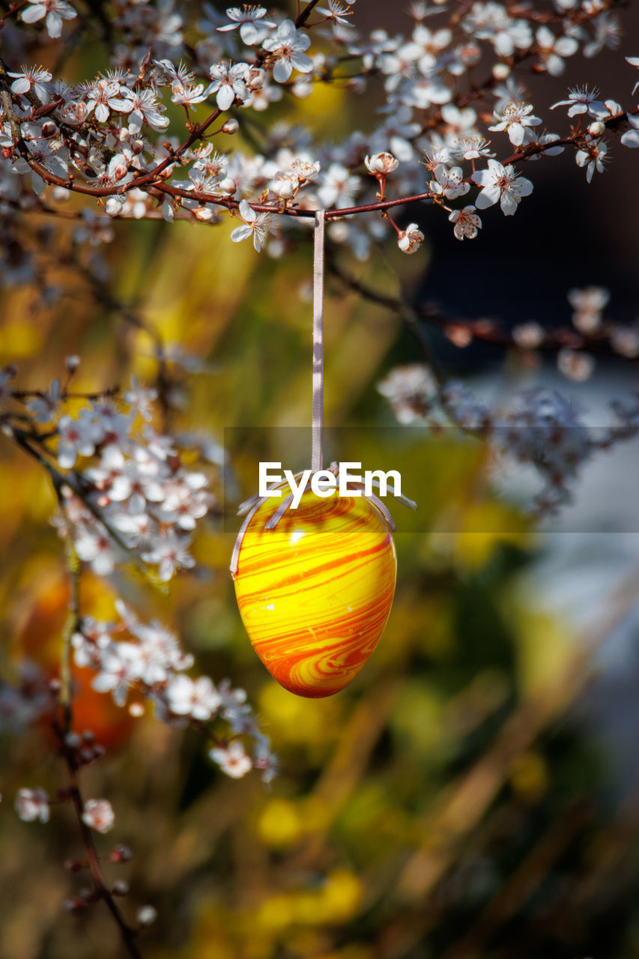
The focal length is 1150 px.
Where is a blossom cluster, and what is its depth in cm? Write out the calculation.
Position in the image: (169, 687)
Edge pixels: (81, 622), (274, 763)
Size in pixels = √((274 − 81)² + (763 − 622)²) = 239 px
Physical size ≈ 7.7 cm
Depth = focal length × physical size / size in pixels = 1150 × 7.7 / 239 = 37.1 cm
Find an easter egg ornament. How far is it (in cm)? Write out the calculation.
Position in the image: (315, 560)
Edge pixels: (311, 694), (322, 211)
Size in pixels = √((322 − 311)² + (694 − 211)²) = 483 px
Physical size ≈ 13.2 cm
Depth = focal length × physical size / size in pixels = 1150 × 13.2 / 483 = 31.4 cm
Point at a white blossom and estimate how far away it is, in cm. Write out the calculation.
Position in the image: (288, 51)
Edge pixels: (285, 82), (287, 20)
Size in pixels = √((287 − 285)² + (82 − 20)²) = 62 px
Physical size ≈ 1.6 cm
Depth = focal length × physical size / size in pixels = 1150 × 1.6 / 62 = 29.7 cm
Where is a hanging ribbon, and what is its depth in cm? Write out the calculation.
Position in the image: (317, 341)
Edge pixels: (315, 471), (318, 210)
Size in pixels = √((318 − 315)² + (471 − 210)²) = 261 px
Physical size ≈ 7.0 cm
Depth = focal length × physical size / size in pixels = 1150 × 7.0 / 261 = 30.8 cm
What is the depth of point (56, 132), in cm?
29.9
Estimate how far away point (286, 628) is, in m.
0.313
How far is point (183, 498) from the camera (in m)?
0.362
